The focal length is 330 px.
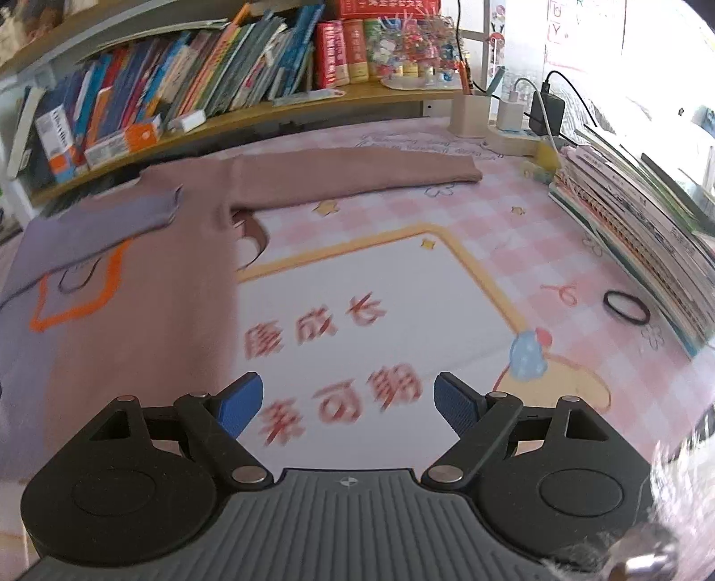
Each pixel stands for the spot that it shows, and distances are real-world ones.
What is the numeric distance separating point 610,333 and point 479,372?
0.128 m

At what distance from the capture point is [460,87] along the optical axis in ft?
1.758

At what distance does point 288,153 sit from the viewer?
0.420m

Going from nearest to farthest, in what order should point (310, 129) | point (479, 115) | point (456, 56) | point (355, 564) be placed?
point (355, 564) < point (479, 115) < point (456, 56) < point (310, 129)

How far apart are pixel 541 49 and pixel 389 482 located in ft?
4.072

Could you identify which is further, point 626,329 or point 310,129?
point 310,129

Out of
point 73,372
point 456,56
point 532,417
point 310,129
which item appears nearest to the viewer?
point 532,417

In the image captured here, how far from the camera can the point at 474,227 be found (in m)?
0.300

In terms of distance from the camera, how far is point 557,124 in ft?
1.232

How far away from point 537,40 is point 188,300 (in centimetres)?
120.2

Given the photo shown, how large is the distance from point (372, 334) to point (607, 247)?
0.268m

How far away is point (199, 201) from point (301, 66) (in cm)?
34.5

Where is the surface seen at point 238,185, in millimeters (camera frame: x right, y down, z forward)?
(-127, -133, 368)

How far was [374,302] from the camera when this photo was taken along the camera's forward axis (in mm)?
244

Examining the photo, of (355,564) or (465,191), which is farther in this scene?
(465,191)

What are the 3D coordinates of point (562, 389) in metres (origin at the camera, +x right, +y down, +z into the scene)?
(0.144, 0.061, 0.182)

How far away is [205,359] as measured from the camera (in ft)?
0.681

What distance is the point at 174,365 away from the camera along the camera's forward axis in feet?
0.676

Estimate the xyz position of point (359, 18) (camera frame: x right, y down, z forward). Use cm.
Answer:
(2.5, -52.6, 46.6)

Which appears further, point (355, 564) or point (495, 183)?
point (495, 183)

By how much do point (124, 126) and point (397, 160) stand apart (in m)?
0.501

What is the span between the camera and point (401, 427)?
0.180 m

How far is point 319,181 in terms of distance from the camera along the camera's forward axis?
0.360m
